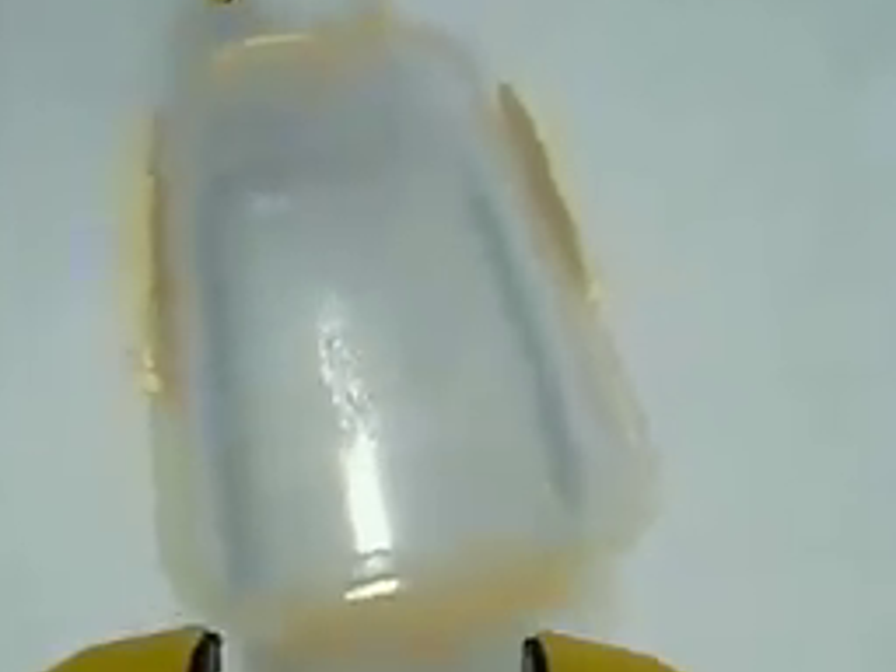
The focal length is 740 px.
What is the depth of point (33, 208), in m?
0.302
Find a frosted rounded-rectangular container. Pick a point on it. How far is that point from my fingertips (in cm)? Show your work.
Where the fingertips would meet: pixel (414, 576), depth ≈ 12.8 cm
Frosted rounded-rectangular container: pixel (400, 442), depth ≈ 23.2 cm
Ahead = object depth - fingertip depth = 23.2 - 12.8 = 10.4 cm
Right of the fingertips ≈ 0.4 cm
Down from the fingertips ≈ -0.2 cm
Distance = √(ahead² + right² + down²) = √(10.4² + 0.4² + (-0.2)²) = 10.4 cm
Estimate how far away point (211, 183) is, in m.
0.300
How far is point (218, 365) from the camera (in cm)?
25.3
